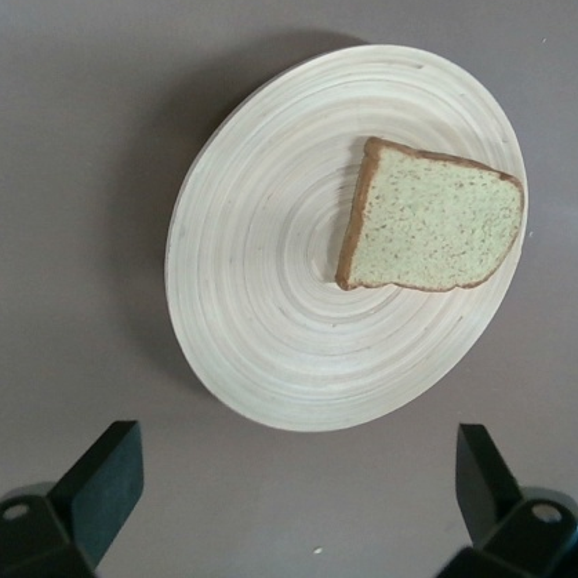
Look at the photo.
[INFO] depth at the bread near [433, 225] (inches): 17
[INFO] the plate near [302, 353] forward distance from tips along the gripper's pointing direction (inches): 11
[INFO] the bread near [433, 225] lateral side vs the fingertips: right
